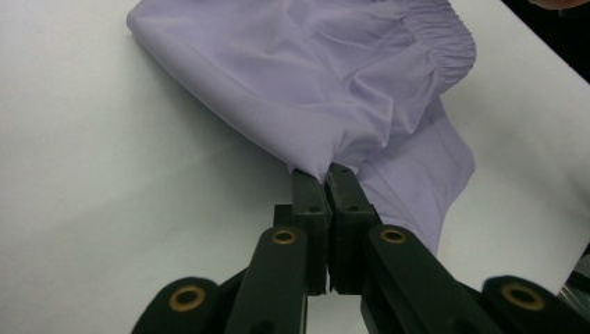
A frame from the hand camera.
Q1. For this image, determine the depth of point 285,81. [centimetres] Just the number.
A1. 17.0

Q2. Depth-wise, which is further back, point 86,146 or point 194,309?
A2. point 86,146

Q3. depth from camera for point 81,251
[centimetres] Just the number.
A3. 14.8

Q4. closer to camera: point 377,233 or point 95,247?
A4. point 377,233

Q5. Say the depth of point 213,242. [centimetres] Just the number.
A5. 16.8

